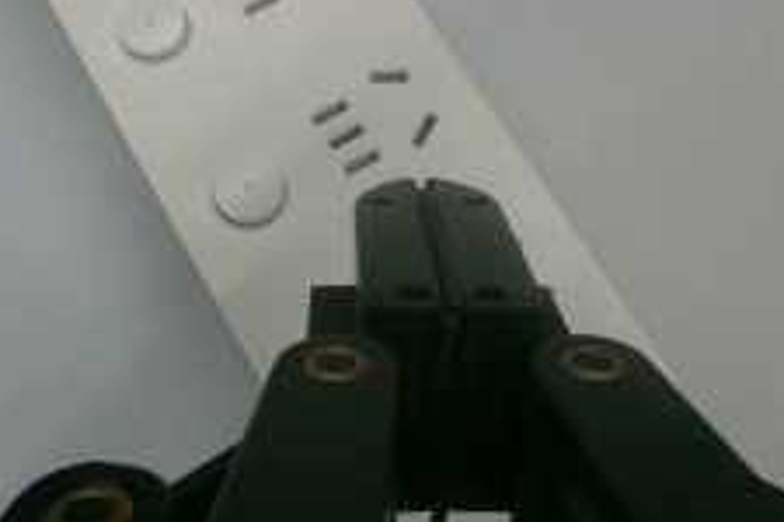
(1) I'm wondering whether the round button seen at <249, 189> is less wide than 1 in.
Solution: yes
